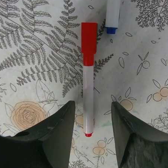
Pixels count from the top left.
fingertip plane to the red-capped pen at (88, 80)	1 centimetre
